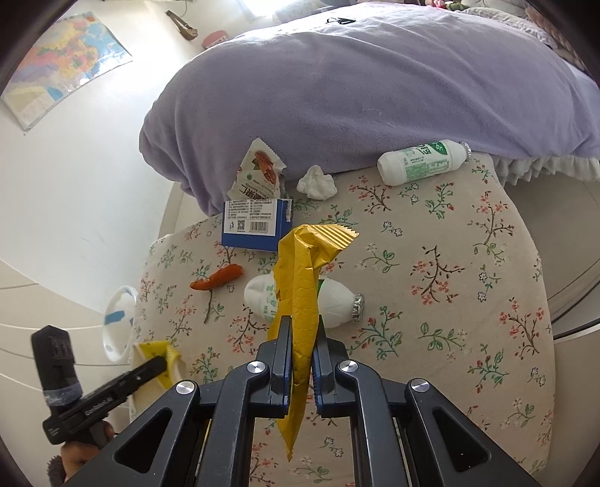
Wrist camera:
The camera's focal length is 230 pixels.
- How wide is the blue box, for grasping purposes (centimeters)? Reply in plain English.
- Best guess: 5.6 centimetres.
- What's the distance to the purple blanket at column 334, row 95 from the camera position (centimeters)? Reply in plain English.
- Approximately 20.6 centimetres.
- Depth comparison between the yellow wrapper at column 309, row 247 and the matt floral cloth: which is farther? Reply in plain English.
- It would be the matt floral cloth.
